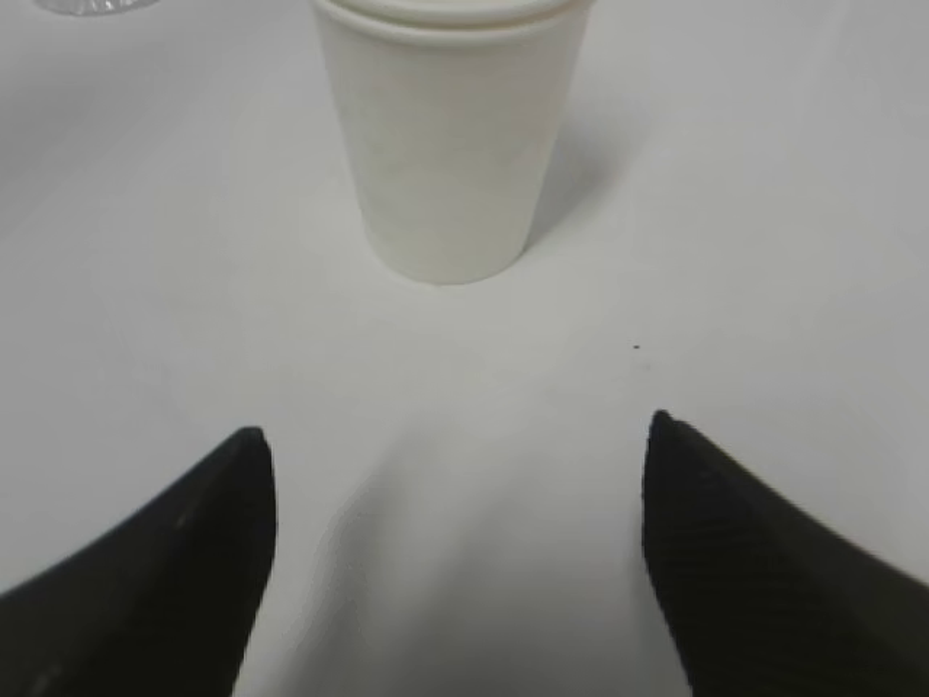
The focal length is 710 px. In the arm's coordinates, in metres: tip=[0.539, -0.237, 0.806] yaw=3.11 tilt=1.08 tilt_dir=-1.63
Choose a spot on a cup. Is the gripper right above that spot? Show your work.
Cup: at (453, 153)
Where the gripper would land: (446, 559)
Offset right in the image ≈ -0.001 m
Offset up in the image ≈ 0.080 m
Image right, in the arm's axes = (cos(yaw), sin(yaw)) = (cos(3.11), sin(3.11)) = (-1.000, 0.032)
Image up, in the arm's axes = (-sin(yaw), cos(yaw)) = (-0.032, -1.000)
Move = offset right * image right + offset up * image up = -0.001 * (-1.000, 0.032) + 0.080 * (-0.032, -1.000) = (-0.002, -0.080) m
Goal = tip + move = (0.539, -0.237) + (-0.002, -0.080) = (0.537, -0.317) m
Length of the move = sqrt((-0.002)^2 + (-0.080)^2) = 0.080 m
Lined up (within 0.02 m)? 0.080 >= 0.02, so no
